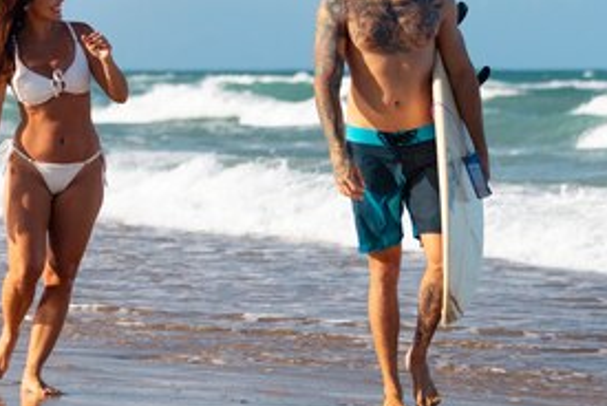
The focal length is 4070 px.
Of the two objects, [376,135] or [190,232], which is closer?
[376,135]

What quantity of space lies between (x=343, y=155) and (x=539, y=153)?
46561 mm

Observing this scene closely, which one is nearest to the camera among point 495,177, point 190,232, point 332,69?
point 332,69

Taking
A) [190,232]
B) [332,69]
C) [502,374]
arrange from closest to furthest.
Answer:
[332,69], [502,374], [190,232]

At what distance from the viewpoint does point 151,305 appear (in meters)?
21.6

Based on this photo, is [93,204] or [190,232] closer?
[93,204]

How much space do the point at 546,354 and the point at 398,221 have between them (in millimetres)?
3894

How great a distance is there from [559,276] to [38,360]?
11260mm

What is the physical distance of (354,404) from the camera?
48.8ft

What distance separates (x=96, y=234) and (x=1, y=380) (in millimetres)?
15799

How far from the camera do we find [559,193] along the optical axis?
3751 cm

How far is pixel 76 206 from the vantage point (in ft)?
48.3

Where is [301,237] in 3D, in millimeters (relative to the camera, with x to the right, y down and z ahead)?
(-18, 275, 32762)

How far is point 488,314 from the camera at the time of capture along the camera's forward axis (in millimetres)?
21263

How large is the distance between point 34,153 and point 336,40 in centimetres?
121

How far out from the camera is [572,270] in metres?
26.8

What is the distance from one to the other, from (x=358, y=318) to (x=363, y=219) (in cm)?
631

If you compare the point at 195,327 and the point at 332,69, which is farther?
the point at 195,327

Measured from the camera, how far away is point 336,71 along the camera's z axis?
14.2 meters

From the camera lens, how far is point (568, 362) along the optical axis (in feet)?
58.3

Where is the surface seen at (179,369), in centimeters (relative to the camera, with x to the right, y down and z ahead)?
(-51, 69, 1674)

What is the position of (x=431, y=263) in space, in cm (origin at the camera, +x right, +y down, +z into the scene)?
(46, 22, 1454)

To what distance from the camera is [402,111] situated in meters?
14.4
